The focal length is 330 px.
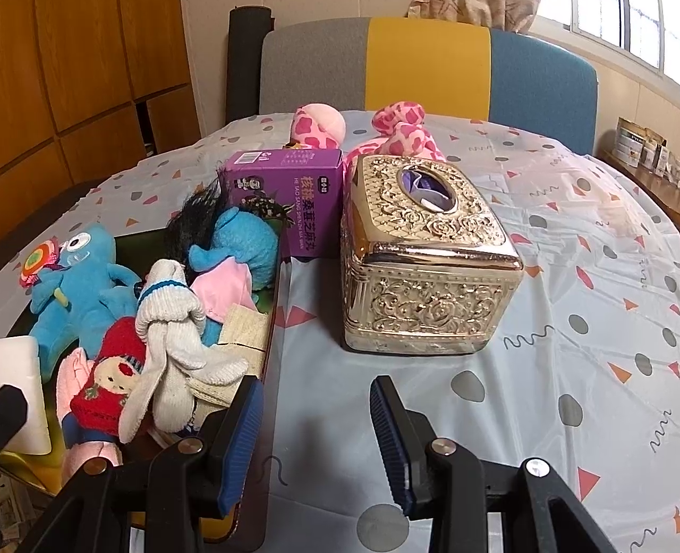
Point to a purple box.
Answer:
[291, 191]

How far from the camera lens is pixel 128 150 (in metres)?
0.995

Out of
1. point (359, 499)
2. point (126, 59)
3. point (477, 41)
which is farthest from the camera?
point (126, 59)

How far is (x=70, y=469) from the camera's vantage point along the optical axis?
11.9cm

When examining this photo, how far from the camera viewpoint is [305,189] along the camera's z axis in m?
0.294

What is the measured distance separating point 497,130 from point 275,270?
2.409ft

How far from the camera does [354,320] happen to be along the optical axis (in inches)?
8.73

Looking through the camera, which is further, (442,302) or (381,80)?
(381,80)

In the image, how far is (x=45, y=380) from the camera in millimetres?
188

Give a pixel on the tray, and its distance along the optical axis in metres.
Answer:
(270, 349), 0.190 metres

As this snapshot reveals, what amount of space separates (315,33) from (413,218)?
1.002m

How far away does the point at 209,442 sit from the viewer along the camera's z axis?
0.244ft

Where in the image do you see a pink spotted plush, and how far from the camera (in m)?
(317,124), 0.370 m

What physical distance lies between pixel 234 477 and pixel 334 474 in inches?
4.93

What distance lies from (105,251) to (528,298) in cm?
43.6

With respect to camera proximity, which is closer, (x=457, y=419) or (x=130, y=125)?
(x=457, y=419)

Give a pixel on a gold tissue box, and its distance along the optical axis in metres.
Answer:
(423, 266), 0.189 metres

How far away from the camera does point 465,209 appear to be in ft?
0.729

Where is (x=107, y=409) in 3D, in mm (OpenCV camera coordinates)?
(-134, 76, 142)

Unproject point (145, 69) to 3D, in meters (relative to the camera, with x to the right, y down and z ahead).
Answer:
(-0.758, -0.859, 0.946)

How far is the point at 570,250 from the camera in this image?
14.25 inches
